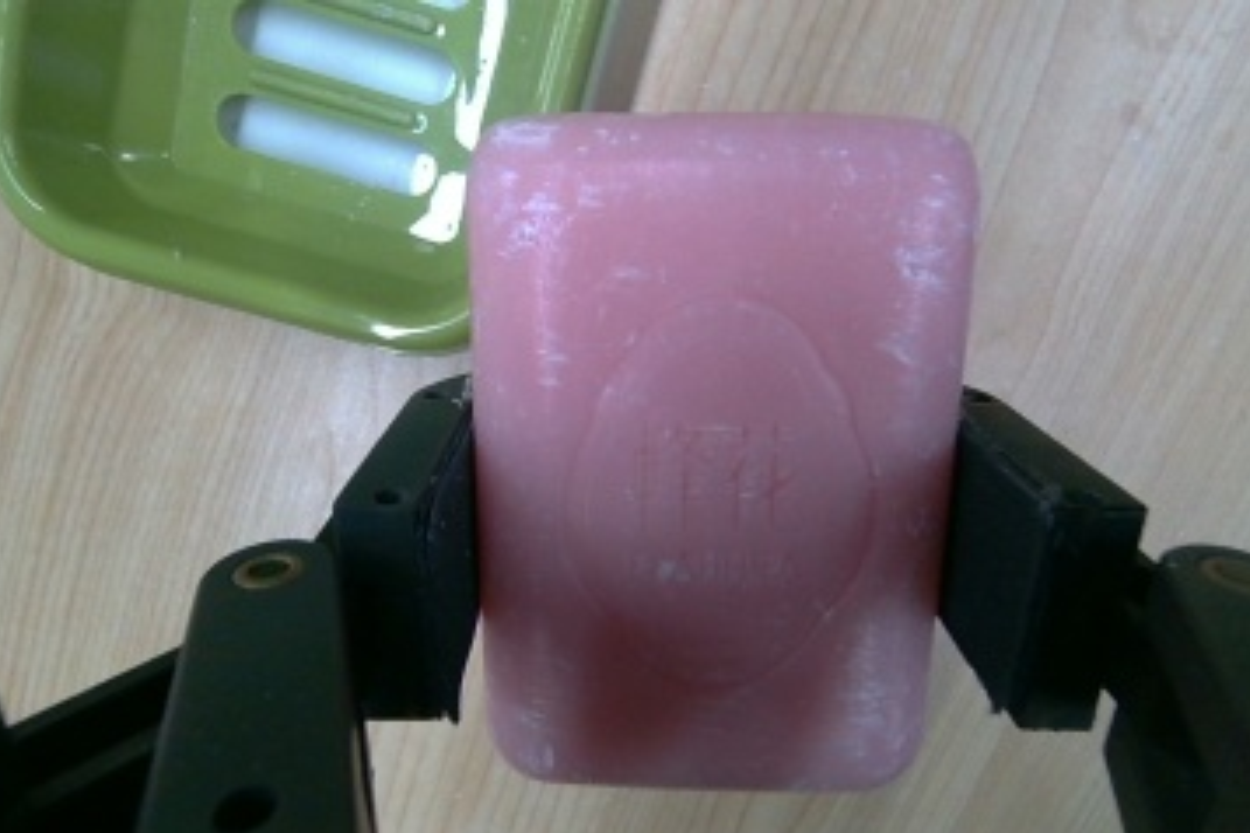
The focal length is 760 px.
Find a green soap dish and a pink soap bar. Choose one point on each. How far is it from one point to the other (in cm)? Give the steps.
Green soap dish: pixel (229, 138), depth ≈ 14.9 cm
Pink soap bar: pixel (719, 257), depth ≈ 7.0 cm
Difference in the image plane ≈ 9.5 cm
Depth difference = 14.9 - 7.0 = 7.9 cm
Distance = √(difference in the image plane² + depth difference²) = √(9.5² + 7.9²) = 12.4 cm
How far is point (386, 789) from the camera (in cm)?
19.4
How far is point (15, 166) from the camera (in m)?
0.125
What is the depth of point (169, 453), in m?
0.172
